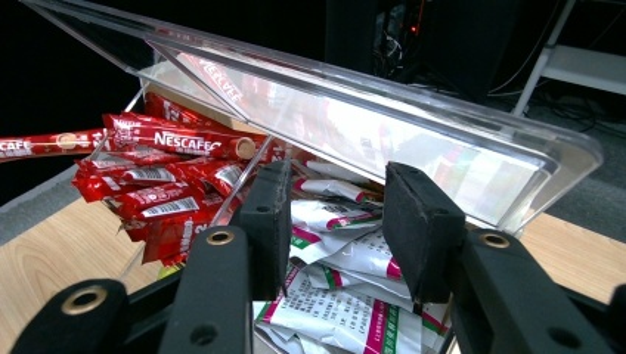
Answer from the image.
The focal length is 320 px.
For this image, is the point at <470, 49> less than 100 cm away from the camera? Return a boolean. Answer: false
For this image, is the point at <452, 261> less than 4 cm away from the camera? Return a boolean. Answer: false
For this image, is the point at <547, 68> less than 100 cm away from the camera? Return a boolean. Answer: false
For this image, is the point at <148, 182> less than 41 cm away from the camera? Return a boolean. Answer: true
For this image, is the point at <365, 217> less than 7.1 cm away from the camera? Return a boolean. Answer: false
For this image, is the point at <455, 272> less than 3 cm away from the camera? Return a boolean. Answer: false
